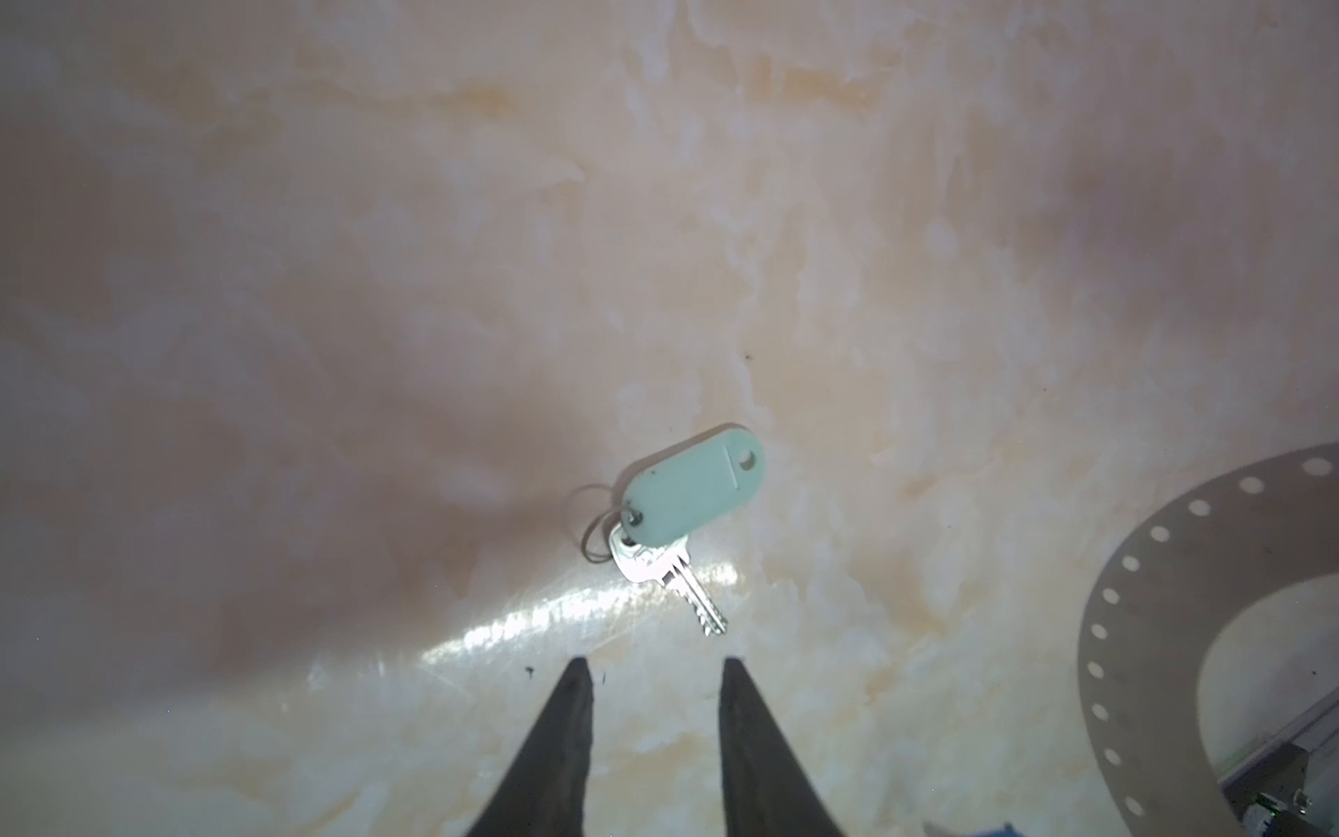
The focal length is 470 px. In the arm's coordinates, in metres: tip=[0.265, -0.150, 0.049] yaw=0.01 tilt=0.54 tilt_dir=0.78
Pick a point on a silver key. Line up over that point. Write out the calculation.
Silver key: pixel (663, 572)
Spot straight below the gripper: (596, 589)
Error right in the picture: about 0.021 m
Error up in the picture: about 0.002 m
Picture right, in the arm's axes = (cos(yaw), sin(yaw)) = (cos(0.01), sin(0.01)) = (1.000, 0.010)
Picture up, in the arm's axes = (-sin(yaw), cos(yaw)) = (-0.010, 1.000)
Move = error right * picture right + error up * picture up = 0.021 * (1.000, 0.010) + 0.002 * (-0.010, 1.000) = (0.021, 0.002) m
Goal = tip + move = (0.265, -0.150) + (0.021, 0.002) = (0.286, -0.148) m
Distance to move = sqrt(0.021^2 + 0.002^2) = 0.021 m
Already lined up (within 0.02 m)? 0.021 >= 0.02, so no
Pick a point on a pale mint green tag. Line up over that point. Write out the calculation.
Pale mint green tag: pixel (692, 489)
Spot straight below the gripper: (596, 589)
Error right in the picture: about 0.029 m
Error up in the picture: about 0.026 m
Picture right, in the arm's axes = (cos(yaw), sin(yaw)) = (cos(0.01), sin(0.01)) = (1.000, 0.010)
Picture up, in the arm's axes = (-sin(yaw), cos(yaw)) = (-0.010, 1.000)
Move = error right * picture right + error up * picture up = 0.029 * (1.000, 0.010) + 0.026 * (-0.010, 1.000) = (0.029, 0.026) m
Goal = tip + move = (0.265, -0.150) + (0.029, 0.026) = (0.294, -0.124) m
Distance to move = sqrt(0.029^2 + 0.026^2) = 0.039 m
Already lined up (within 0.02 m)? 0.039 >= 0.02, so no
